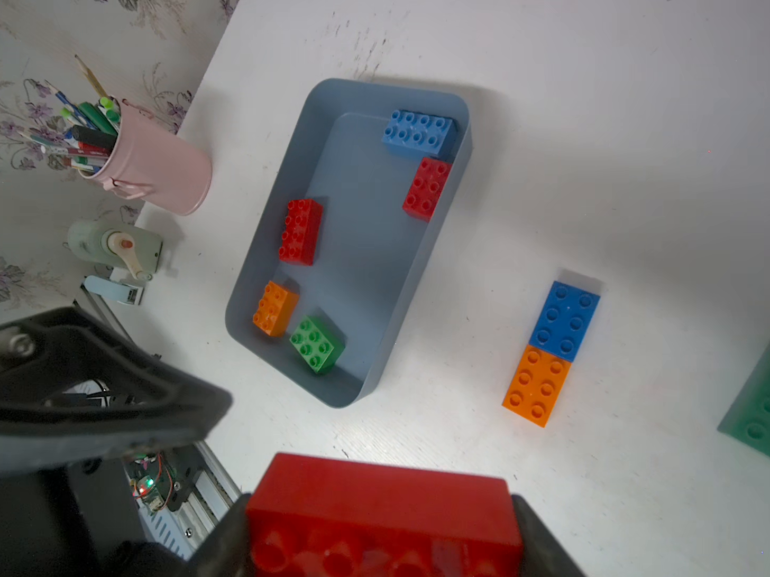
Input: Imagine someone sliding the blue-grey tray at <341, 169> over to the blue square brick at <570, 305>. Right or left, in the image? Format: JSON
Output: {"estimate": "right"}
Input: Locate the orange brick at <542, 371> first; is the blue-grey tray at <341, 169> on its left or right side in the image? Format: JSON
Output: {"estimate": "left"}
Input: Compared with the orange brick at <542, 371>, is the blue-grey tray at <341, 169> down or up in the picture? Format: JSON
Output: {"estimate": "up"}
Input: Okay, so there's the orange brick at <542, 371>. Is the blue-grey tray at <341, 169> farther from the camera than that, or closer? Format: JSON
Output: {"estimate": "farther"}
Input: The blue square brick at <570, 305> remains still. In the picture, must the blue-grey tray at <341, 169> travel down or up to get to it? Format: JSON
Output: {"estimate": "down"}
Input: Relative to where the blue-grey tray at <341, 169> is, is the blue square brick at <570, 305> closer to the lens or farther from it? Format: JSON
Output: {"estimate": "closer"}
